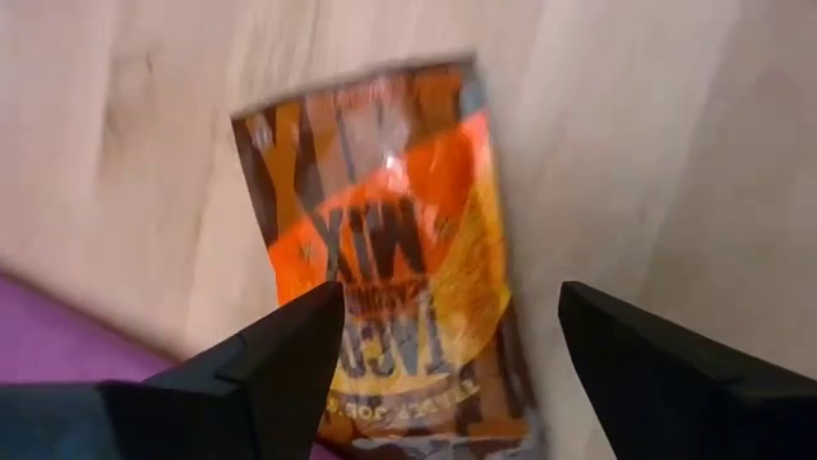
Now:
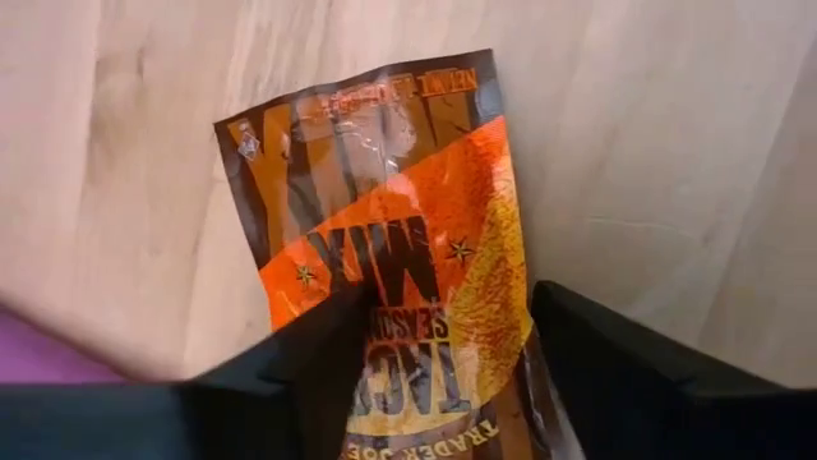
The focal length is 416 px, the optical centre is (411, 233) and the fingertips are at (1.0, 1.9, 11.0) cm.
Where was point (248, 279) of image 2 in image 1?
[248, 254]
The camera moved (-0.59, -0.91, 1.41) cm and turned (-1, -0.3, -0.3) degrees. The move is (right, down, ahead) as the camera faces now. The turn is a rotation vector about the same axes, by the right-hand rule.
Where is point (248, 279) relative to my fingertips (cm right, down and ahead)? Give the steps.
Match in image 1: (248, 254)
Lens distortion: small
Corrected for the turn = (248, 254) rotated by (1, 0.3, 0.3) degrees = (251, 246)
Shift in y = 246 − 279 = -33 px
Pixels from centre = 246 − 233 = 13 px
Depth = (focal length × move down − pixels from centre × move ahead) / shift = (416 × (-0.91) − 13 × 1.41) / (-33) = (-378.56 − 18.33) / (-33) = -396.89 / (-33) = 12.0 cm
Right of the camera = (x − centre x) × depth / focal length = (248 − 411) × 12.0 / 416 = -4.7 cm
Down from the camera = (y − centre y) × depth / focal length = (279 − 233) × 12.0 / 416 = 1.3 cm
From the fingertips = (right, down, depth) − fingertips = (-4.7, 1.3, 12.0) − (1.0, 1.9, 11.0) = (-5.7, -0.6, 1.0) cm
Would the fingertips close on that exact spot? no
